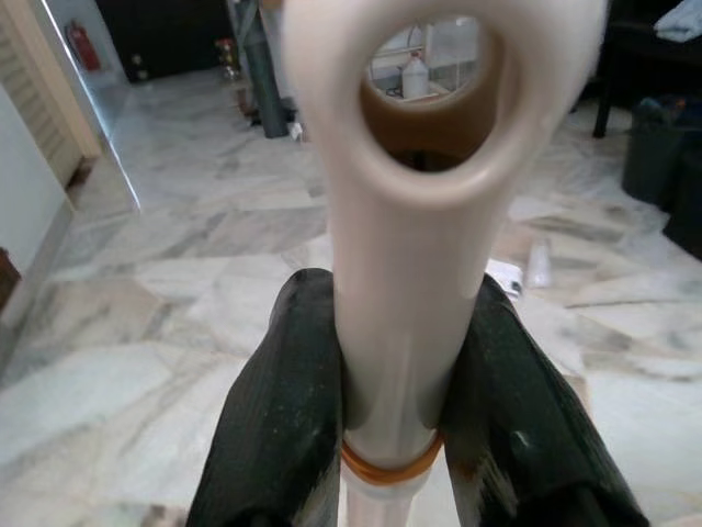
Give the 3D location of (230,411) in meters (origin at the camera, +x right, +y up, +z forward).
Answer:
(-0.017, -0.021, 0.062)

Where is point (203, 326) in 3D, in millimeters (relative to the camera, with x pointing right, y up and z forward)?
(-410, -172, 1206)

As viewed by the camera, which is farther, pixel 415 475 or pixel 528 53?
pixel 415 475

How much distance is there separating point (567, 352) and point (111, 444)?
1.017 meters

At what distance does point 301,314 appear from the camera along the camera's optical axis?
0.238ft

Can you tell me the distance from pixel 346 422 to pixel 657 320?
1.210 metres

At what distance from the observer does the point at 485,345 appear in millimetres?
68

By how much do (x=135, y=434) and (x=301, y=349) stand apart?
1.072 metres

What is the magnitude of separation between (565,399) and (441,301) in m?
0.022

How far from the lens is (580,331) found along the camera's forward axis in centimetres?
105.4

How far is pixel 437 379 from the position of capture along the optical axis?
72mm

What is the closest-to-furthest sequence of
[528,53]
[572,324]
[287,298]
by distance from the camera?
[528,53]
[287,298]
[572,324]

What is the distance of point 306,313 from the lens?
0.238ft

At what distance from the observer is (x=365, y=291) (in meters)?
0.060

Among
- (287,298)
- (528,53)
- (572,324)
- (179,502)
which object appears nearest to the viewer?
(528,53)

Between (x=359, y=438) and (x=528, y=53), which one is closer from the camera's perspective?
(x=528, y=53)

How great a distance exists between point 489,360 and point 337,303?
24 millimetres

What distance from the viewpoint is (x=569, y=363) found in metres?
0.984

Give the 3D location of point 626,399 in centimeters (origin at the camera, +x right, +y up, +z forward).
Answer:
(54.8, -27.7, 90.6)

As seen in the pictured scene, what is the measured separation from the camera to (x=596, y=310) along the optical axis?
1099mm

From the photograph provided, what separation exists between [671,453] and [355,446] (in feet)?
3.238

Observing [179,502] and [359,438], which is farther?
[179,502]

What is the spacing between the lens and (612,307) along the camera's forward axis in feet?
3.610
